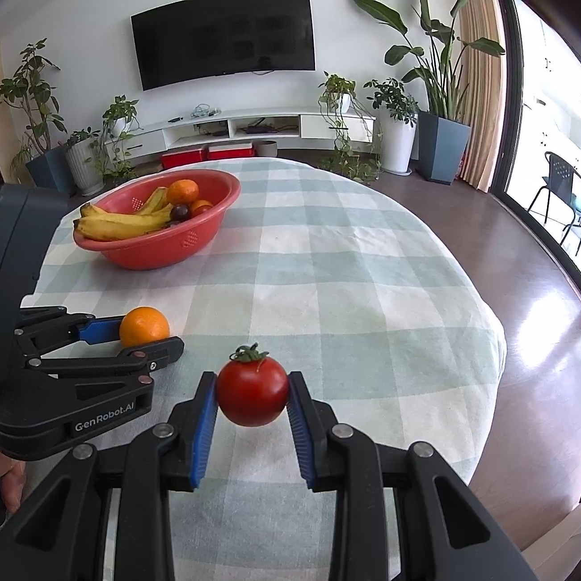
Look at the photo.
Input: Tell me how far into the scene the TV stand at x=241, y=128 sits, measured from the camera. (in millimeters)
Output: 1793 mm
Input: Wider than 70 mm? I mean the red tomato at x=252, y=392. Answer yes or no.
Output: no
Input: If you stretched a string from the TV stand at x=241, y=128 straight to the orange at x=144, y=326, how long would it be? (in millimeters)
Output: 2157 mm
Input: Can you tell me whether the red tomato at x=252, y=392 or the orange at x=144, y=326 is closer to the camera?
Output: the red tomato
